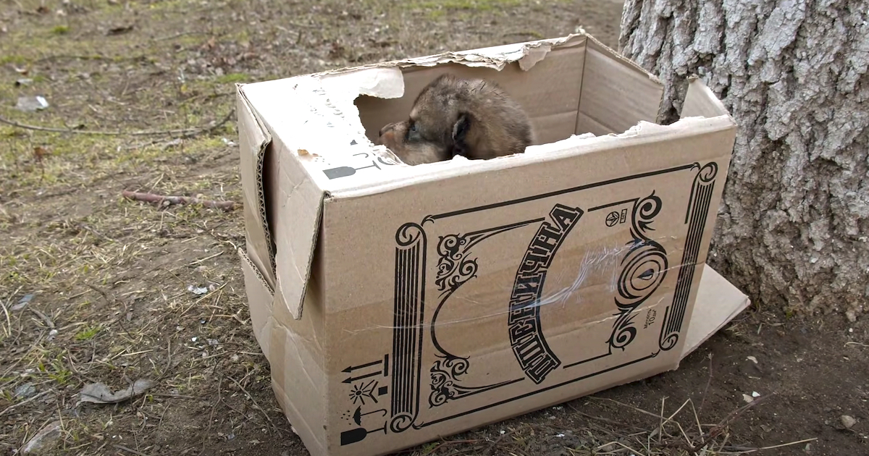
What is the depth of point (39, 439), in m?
1.97
